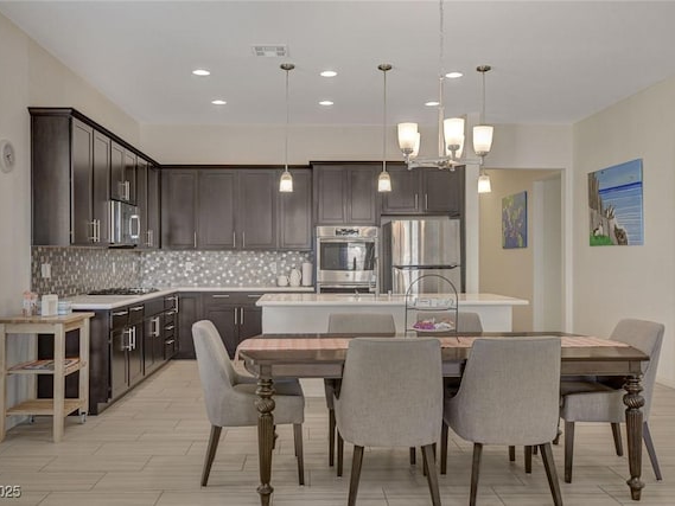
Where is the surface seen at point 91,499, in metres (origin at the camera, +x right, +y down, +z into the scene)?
(-1.20, 1.20, 2.85)

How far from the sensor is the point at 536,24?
4.04 m

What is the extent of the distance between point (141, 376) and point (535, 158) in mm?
5126

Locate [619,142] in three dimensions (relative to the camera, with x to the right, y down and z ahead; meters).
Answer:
(2.94, -1.15, 6.12)

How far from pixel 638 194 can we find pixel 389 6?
11.3 ft

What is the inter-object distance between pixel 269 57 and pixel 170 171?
105 inches

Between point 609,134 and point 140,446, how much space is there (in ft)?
18.2

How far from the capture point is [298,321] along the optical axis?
481cm

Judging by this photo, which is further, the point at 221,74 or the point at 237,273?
the point at 237,273

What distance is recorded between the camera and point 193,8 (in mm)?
3761

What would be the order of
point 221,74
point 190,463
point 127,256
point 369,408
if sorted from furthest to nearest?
point 127,256, point 221,74, point 190,463, point 369,408

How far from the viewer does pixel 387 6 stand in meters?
3.74

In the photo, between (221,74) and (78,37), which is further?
(221,74)

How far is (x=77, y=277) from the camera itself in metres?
5.25

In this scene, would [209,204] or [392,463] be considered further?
[209,204]

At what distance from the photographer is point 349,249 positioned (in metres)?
6.67

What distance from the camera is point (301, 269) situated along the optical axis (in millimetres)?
7212

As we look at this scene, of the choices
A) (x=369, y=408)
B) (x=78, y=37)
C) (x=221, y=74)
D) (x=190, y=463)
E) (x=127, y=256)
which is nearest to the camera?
(x=369, y=408)

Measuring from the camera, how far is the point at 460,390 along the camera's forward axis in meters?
2.81

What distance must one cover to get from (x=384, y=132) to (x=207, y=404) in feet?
15.7

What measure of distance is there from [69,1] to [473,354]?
3.23 m

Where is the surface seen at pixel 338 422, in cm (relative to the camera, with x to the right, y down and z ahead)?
(1, 82, 283)

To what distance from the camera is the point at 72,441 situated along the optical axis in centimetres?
374
